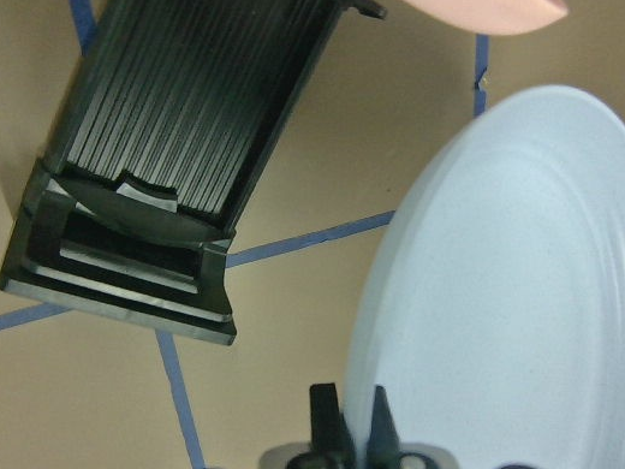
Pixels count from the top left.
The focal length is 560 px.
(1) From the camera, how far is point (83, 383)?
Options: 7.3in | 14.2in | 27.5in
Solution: 14.2in
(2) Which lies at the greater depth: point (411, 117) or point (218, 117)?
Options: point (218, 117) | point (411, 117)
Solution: point (411, 117)
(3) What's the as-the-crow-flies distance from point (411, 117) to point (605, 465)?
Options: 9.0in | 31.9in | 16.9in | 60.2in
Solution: 9.0in
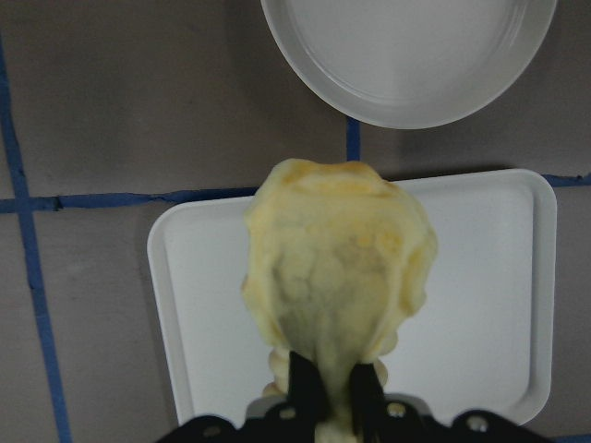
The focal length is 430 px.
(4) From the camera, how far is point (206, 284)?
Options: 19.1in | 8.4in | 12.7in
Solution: 12.7in
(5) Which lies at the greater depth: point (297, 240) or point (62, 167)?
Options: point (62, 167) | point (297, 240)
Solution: point (62, 167)
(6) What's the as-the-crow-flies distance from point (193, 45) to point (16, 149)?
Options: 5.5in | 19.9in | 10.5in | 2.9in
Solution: 5.5in
